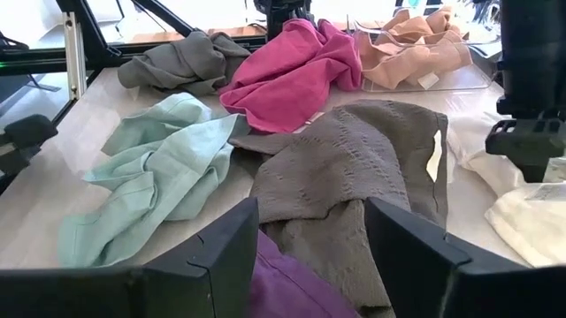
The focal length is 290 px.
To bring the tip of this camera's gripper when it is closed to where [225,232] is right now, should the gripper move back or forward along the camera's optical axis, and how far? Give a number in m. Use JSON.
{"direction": "back", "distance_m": 0.035}

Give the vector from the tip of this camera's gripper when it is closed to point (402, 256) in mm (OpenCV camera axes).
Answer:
(21, 8, -32)

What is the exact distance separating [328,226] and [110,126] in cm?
36.6

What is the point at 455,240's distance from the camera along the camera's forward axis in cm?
7.0

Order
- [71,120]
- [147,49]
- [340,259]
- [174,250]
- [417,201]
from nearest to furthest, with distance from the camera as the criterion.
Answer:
[174,250], [340,259], [417,201], [71,120], [147,49]

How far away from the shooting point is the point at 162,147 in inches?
11.77

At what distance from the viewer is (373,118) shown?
1.164 ft

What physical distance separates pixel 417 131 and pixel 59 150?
479mm

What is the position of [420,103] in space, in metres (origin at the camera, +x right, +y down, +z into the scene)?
(0.209, -0.087, 0.446)

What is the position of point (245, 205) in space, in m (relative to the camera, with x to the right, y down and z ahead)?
(-0.014, 0.015, 0.095)

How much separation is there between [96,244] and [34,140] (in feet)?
0.594

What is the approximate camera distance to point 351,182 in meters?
0.263

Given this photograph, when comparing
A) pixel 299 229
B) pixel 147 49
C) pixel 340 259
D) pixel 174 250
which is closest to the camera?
pixel 174 250

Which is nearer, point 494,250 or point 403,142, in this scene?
point 494,250

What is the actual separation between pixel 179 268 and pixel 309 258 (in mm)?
190

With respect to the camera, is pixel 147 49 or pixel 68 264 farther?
pixel 147 49

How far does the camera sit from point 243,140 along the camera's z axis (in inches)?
13.55

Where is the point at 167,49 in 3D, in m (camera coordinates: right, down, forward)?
(-0.195, -0.178, 0.461)

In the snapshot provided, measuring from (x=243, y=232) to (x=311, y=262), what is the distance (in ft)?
0.545

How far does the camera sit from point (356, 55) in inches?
17.56

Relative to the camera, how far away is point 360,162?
28.1cm

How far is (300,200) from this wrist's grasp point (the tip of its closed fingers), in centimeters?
17.1

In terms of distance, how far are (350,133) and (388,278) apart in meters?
0.240

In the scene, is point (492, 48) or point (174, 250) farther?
point (492, 48)

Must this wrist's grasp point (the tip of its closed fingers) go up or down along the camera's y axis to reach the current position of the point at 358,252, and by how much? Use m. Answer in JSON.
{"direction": "down", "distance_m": 0.054}

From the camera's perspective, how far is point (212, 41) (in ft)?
1.565

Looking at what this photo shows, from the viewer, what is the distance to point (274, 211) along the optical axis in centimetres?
26.8
